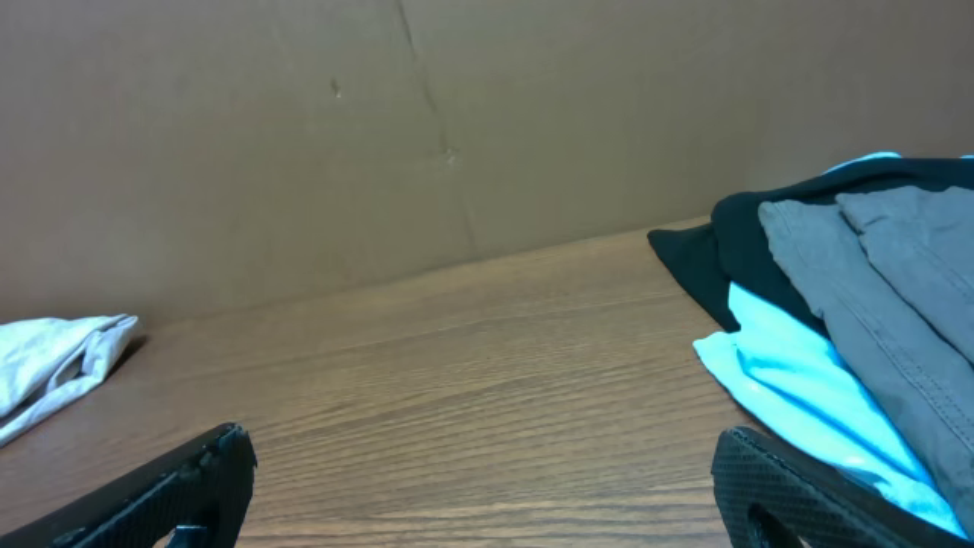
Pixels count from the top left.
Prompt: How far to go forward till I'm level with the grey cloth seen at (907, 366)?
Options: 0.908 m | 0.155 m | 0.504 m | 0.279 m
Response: 0.155 m

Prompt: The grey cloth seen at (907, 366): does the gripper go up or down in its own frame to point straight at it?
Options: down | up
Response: down

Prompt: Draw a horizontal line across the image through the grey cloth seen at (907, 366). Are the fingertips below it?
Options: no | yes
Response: yes

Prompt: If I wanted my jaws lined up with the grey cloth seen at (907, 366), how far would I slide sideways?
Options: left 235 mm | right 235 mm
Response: right 235 mm

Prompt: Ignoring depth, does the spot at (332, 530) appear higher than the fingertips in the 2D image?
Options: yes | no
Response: no

